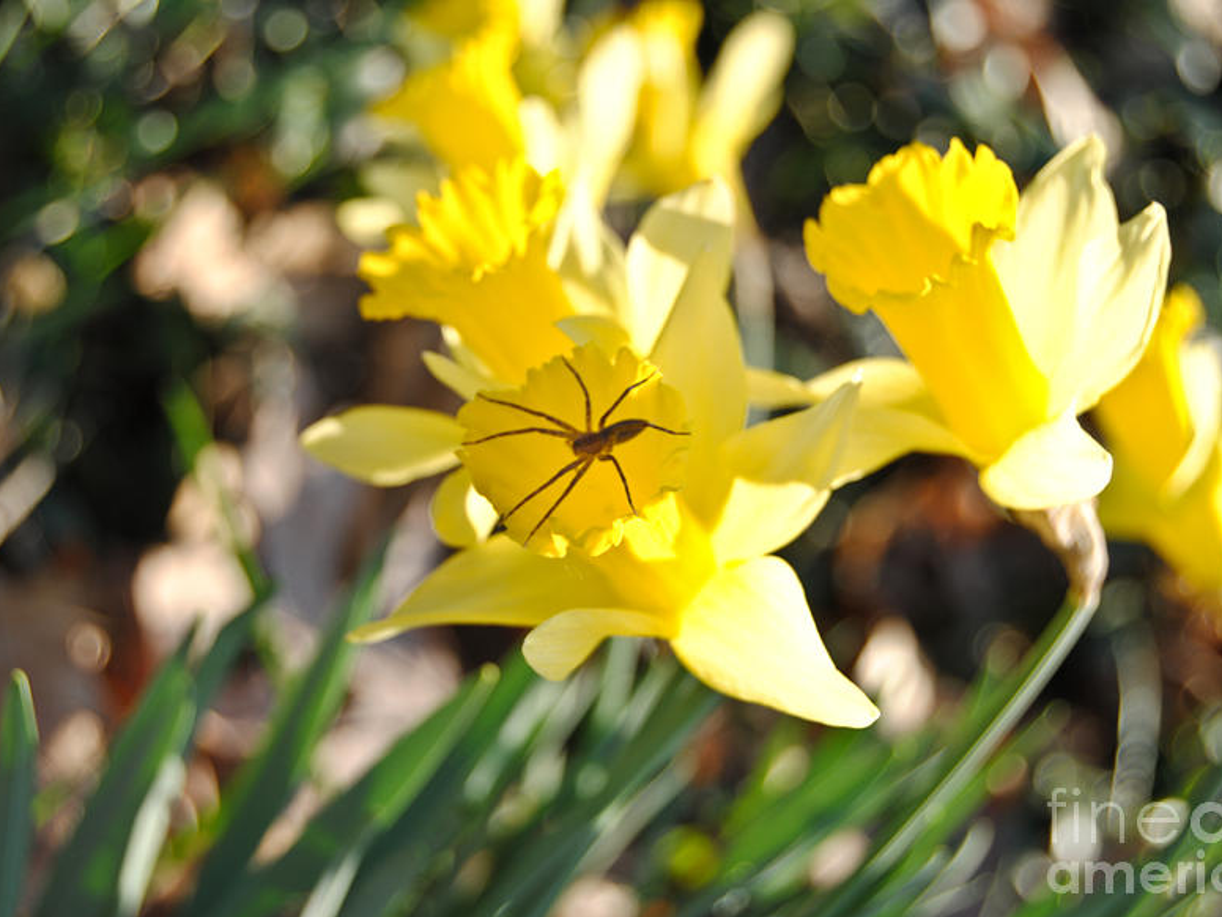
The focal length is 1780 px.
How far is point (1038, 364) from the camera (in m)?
0.248
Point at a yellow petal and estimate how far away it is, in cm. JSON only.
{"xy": [1081, 278], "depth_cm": 24.7}
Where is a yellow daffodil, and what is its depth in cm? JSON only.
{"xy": [673, 533], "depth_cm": 23.6}
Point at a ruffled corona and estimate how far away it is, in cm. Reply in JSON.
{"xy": [1003, 301], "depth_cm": 24.0}
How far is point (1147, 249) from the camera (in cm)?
24.4
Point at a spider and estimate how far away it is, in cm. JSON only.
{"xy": [578, 443], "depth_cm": 22.9}
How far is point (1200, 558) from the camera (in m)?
0.313
